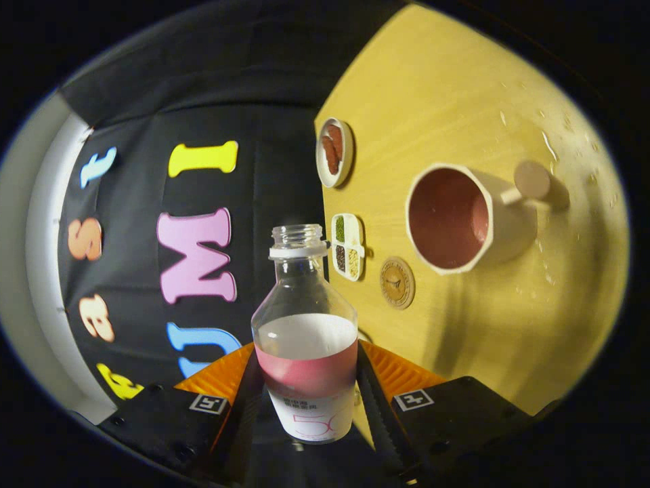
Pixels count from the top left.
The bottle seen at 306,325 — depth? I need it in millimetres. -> About 100 millimeters.
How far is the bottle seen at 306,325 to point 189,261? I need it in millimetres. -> About 701 millimeters.
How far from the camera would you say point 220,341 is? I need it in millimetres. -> About 634 millimeters.
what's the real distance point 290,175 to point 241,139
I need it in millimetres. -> About 280 millimeters.
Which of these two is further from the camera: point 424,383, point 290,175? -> Point 290,175.
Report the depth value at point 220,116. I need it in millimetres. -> About 747 millimeters.
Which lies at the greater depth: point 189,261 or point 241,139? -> Point 241,139.
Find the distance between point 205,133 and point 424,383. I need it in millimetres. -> About 1035 millimeters.
